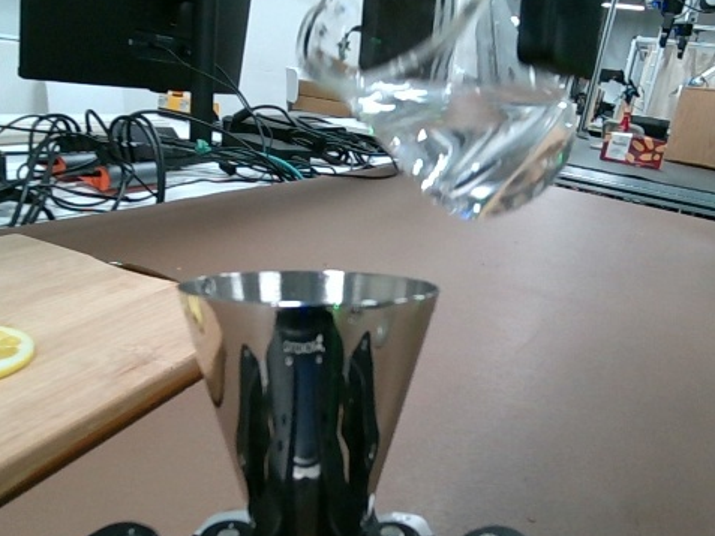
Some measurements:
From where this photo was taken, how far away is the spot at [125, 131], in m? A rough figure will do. 0.76
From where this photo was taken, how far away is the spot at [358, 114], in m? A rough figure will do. 0.20
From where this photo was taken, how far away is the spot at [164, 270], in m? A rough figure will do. 0.47
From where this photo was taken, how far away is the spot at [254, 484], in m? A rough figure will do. 0.11
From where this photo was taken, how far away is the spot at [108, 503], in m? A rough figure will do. 0.23
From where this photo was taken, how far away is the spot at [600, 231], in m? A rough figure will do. 0.89
